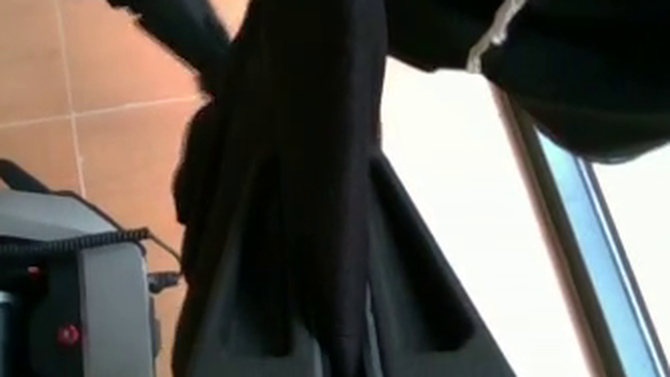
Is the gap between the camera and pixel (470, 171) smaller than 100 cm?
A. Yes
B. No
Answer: B.
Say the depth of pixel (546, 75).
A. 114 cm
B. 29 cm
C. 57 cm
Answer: C.
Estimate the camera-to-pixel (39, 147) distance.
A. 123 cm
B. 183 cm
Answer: A.
